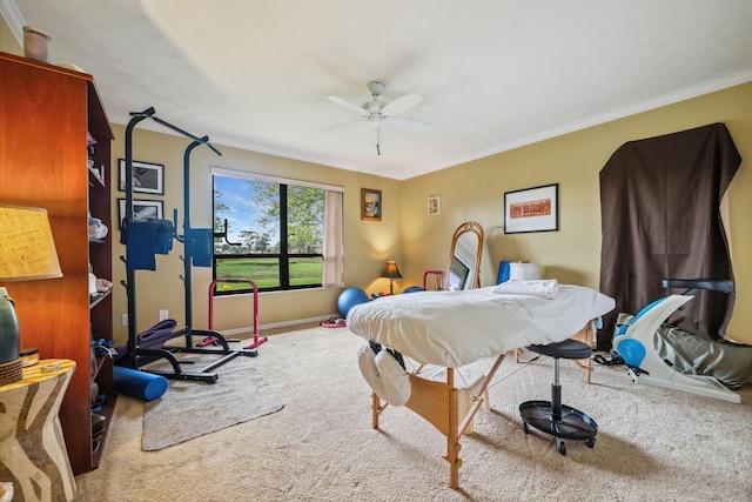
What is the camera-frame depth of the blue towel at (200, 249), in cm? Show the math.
Opposite edges: (199, 228), (199, 266)
Real size across the line of sight ~ 36.4 cm
Apparent size = 266 - 228 = 38 px
Focal length ~ 310 px
Depth = focal length * real size / apparent size = 310 * 36.4 / 38 = 296.9 cm
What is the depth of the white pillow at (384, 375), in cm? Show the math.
Opposite edges: (361, 347), (406, 403)
Real size across the line of sight ~ 34.4 cm
Apparent size = sqrt((406 - 361)**2 + (403 - 347)**2) = 72 px
Depth = focal length * real size / apparent size = 310 * 34.4 / 72 = 148.1 cm
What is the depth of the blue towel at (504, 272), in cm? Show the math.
Opposite edges: (505, 260), (501, 283)
Real size across the line of sight ~ 29.2 cm
Apparent size = sqrt((505 - 501)**2 + (283 - 260)**2) = 23 px
Depth = focal length * real size / apparent size = 310 * 29.2 / 23 = 393.6 cm
